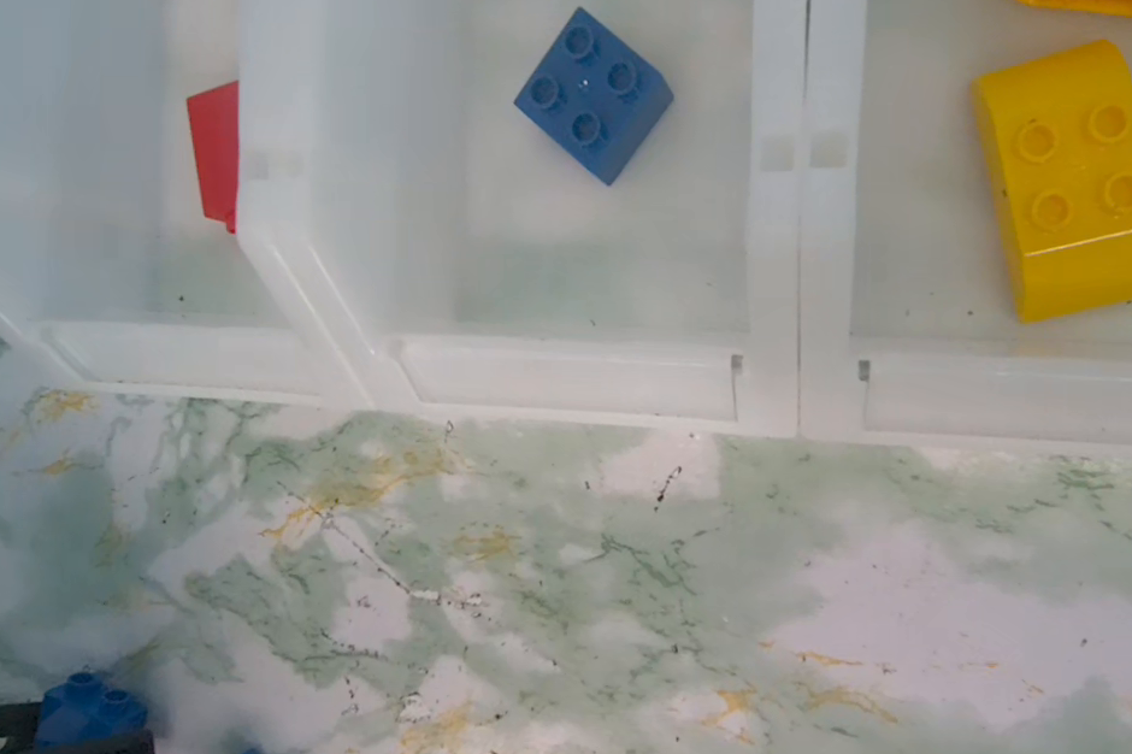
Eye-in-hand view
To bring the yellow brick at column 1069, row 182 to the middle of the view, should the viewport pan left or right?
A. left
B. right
B
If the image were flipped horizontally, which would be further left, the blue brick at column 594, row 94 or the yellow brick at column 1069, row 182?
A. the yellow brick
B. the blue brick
A
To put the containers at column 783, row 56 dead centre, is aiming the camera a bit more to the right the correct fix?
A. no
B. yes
B
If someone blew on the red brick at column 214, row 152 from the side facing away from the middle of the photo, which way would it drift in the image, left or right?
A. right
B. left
A
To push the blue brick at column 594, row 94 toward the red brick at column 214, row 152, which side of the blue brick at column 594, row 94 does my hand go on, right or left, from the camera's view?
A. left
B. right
B
